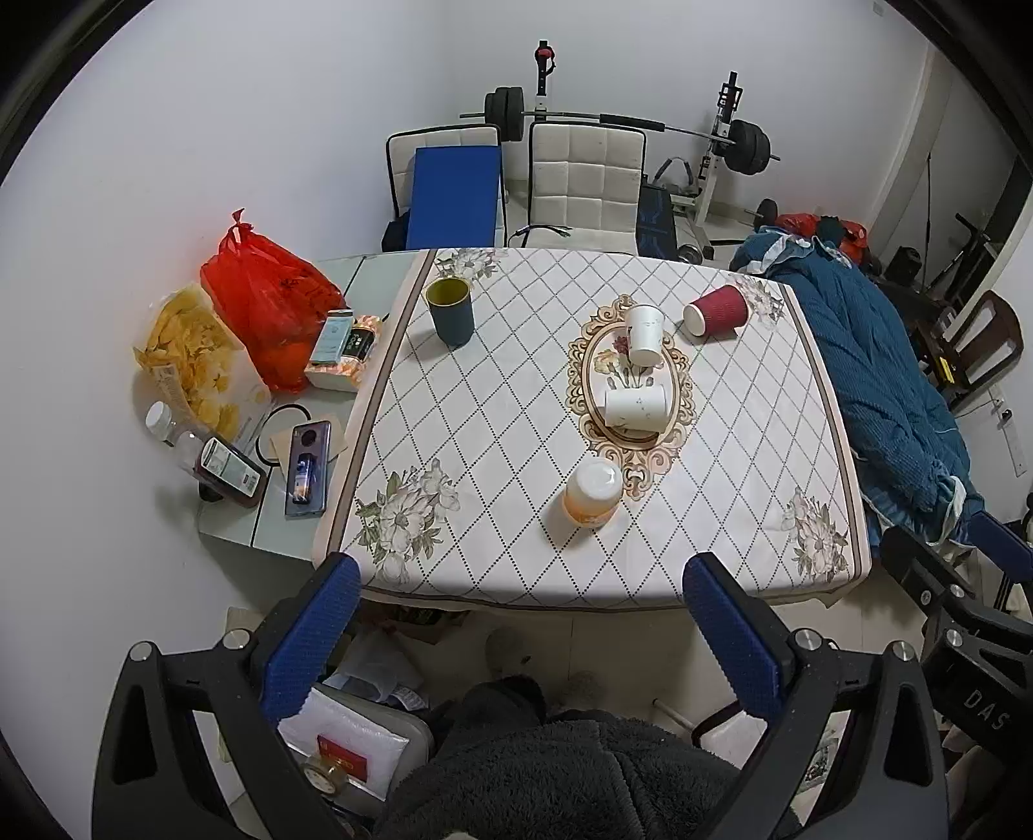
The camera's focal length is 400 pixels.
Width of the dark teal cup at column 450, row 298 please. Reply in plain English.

About 0.065 m, judging by the image.

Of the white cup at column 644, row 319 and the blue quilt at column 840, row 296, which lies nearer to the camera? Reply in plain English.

I'd say the white cup.

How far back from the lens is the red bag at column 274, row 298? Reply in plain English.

It's roughly 0.551 m from the lens.

